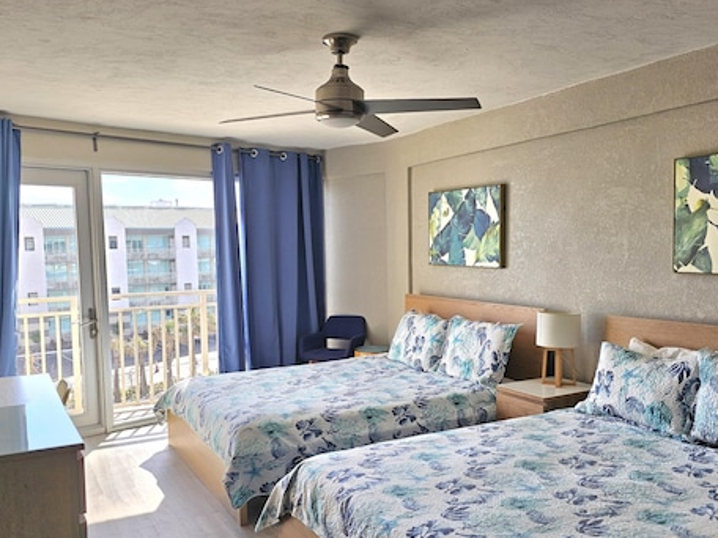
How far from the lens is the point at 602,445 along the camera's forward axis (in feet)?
9.23

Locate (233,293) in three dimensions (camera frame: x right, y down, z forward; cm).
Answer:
(-111, 22, 557)

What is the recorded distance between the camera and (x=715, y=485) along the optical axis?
7.68ft

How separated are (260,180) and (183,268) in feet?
3.50

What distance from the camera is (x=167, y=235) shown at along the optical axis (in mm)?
5542

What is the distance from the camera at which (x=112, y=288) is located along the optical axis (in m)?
5.32

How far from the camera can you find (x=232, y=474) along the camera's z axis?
10.6 ft

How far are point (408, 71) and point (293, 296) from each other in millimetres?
2922

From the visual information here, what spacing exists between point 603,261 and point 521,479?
1793mm

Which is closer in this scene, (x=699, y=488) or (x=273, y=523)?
(x=699, y=488)

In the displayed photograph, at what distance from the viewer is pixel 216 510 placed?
3.55 meters

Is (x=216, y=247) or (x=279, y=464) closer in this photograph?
(x=279, y=464)

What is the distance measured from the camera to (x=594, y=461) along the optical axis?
263cm

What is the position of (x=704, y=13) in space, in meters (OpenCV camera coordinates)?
(1.44, -1.06, 2.67)

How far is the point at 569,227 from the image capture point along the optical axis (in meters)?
4.01

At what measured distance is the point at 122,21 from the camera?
2665 mm

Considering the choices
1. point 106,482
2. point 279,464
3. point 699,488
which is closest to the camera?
point 699,488

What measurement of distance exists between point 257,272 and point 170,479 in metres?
2.18

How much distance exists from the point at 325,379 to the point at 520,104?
7.50 feet

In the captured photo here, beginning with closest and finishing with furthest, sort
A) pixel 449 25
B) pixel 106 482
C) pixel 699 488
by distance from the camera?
pixel 699 488 < pixel 449 25 < pixel 106 482

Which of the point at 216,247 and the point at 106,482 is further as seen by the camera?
the point at 216,247

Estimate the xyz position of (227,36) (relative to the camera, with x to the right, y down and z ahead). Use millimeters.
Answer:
(-595, -1048, 2879)

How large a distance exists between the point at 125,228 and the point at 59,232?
20.5 inches
